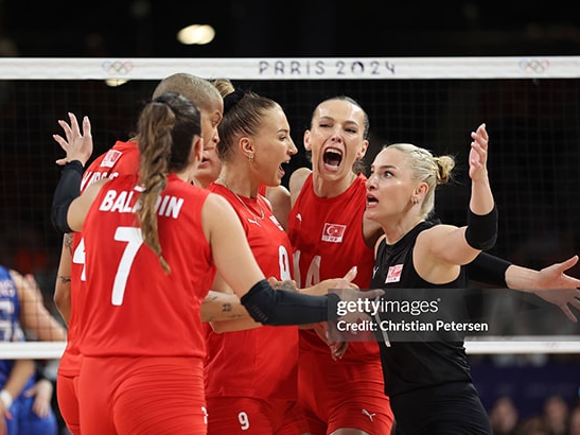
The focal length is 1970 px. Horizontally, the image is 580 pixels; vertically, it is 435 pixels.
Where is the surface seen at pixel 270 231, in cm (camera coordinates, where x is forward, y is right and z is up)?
(1028, -10, -7)

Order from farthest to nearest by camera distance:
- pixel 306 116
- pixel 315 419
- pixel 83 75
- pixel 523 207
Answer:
pixel 523 207, pixel 306 116, pixel 83 75, pixel 315 419

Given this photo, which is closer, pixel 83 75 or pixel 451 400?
pixel 451 400

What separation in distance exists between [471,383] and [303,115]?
11963mm

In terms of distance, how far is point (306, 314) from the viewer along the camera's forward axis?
8.08 m

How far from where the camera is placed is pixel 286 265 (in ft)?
33.9

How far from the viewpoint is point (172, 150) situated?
26.2 feet

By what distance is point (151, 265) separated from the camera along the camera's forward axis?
24.9 feet

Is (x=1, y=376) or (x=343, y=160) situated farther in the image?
(x=1, y=376)

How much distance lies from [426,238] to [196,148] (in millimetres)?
1812

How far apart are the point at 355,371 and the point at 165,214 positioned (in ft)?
11.7

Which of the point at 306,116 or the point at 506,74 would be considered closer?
the point at 506,74

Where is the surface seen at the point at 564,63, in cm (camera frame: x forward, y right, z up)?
(1353, 189, 106)

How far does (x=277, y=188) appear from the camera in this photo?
12383mm

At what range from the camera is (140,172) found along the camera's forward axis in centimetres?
786

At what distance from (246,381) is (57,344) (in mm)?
3649

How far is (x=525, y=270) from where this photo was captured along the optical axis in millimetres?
10160

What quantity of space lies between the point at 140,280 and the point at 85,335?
40cm

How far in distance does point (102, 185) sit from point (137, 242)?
67cm

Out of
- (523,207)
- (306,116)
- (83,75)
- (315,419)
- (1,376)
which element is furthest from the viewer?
(523,207)

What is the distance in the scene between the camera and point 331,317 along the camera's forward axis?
8374 millimetres

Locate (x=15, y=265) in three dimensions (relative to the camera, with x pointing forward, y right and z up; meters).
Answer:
(23.86, -3.32, -0.58)

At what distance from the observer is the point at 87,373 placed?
7.71 meters
